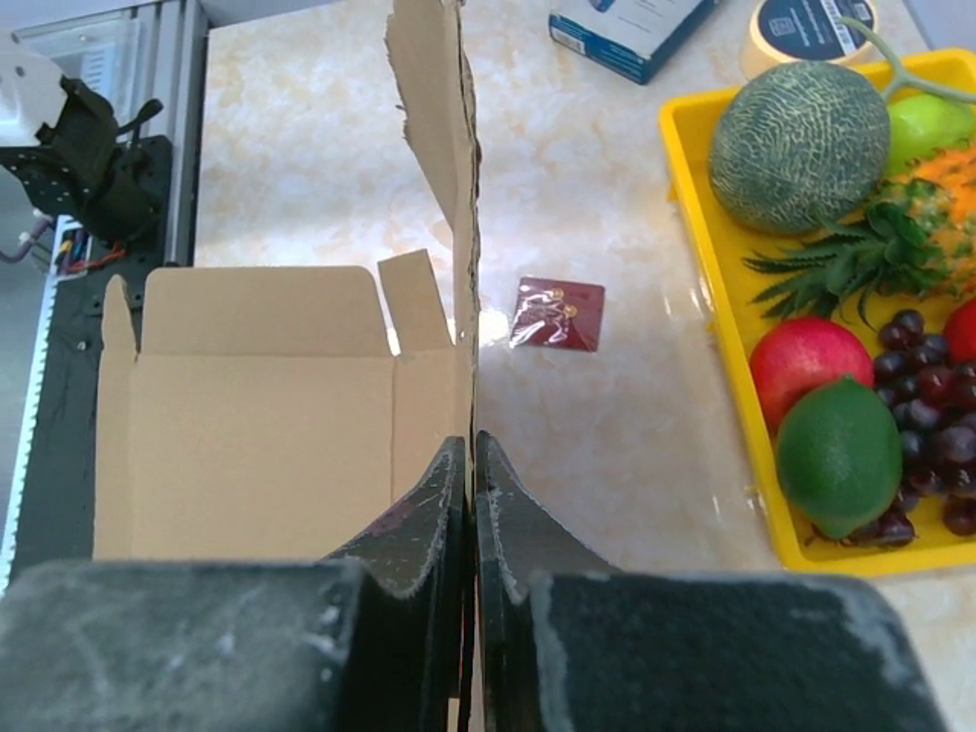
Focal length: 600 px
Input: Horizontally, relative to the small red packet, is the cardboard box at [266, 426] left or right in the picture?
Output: left
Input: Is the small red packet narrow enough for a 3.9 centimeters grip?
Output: no
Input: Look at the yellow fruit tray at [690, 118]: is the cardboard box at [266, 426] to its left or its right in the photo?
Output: left
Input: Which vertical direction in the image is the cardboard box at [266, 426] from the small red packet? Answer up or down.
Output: down
